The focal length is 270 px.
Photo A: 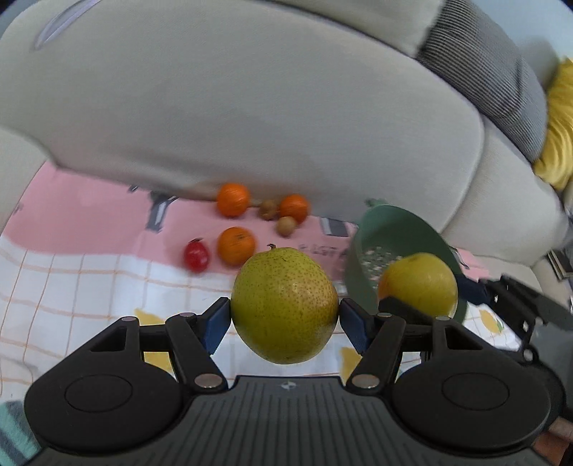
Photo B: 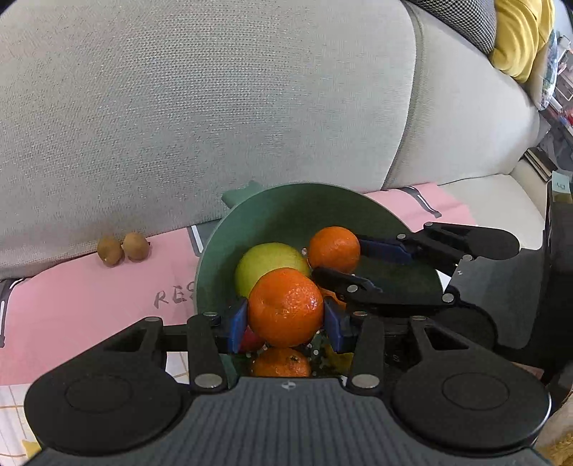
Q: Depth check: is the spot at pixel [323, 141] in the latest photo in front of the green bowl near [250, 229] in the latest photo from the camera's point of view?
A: No
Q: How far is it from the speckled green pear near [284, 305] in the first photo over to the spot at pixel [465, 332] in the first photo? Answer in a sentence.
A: The straight-line distance between the speckled green pear near [284, 305] in the first photo and the spot at pixel [465, 332] in the first photo is 76 mm.
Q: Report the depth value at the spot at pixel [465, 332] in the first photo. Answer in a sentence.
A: The spot at pixel [465, 332] in the first photo is at a depth of 75 mm.
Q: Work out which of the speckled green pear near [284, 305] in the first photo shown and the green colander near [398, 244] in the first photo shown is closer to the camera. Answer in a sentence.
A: Between the green colander near [398, 244] in the first photo shown and the speckled green pear near [284, 305] in the first photo shown, the nearer to the camera turns out to be the speckled green pear.
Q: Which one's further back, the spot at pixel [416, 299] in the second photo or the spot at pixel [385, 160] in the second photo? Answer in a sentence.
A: Measured from the camera, the farther of the spot at pixel [416, 299] in the second photo and the spot at pixel [385, 160] in the second photo is the spot at pixel [385, 160] in the second photo.
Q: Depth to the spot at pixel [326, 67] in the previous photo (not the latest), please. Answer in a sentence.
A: Along the camera's viewing axis, the spot at pixel [326, 67] in the previous photo (not the latest) is 289 mm out.
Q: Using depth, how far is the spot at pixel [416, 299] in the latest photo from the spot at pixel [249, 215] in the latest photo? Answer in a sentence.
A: The spot at pixel [416, 299] in the latest photo and the spot at pixel [249, 215] in the latest photo sit about 132 mm from each other.
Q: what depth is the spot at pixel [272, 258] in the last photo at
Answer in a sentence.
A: Seen from the camera, the spot at pixel [272, 258] in the last photo lies at a depth of 196 mm.
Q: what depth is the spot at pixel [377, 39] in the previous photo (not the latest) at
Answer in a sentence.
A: The camera is separated from the spot at pixel [377, 39] in the previous photo (not the latest) by 309 mm.
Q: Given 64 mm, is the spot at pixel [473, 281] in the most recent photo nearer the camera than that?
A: No
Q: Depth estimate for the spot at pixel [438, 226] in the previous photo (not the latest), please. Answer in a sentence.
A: The distance from the camera to the spot at pixel [438, 226] in the previous photo (not the latest) comes out to 480 mm.
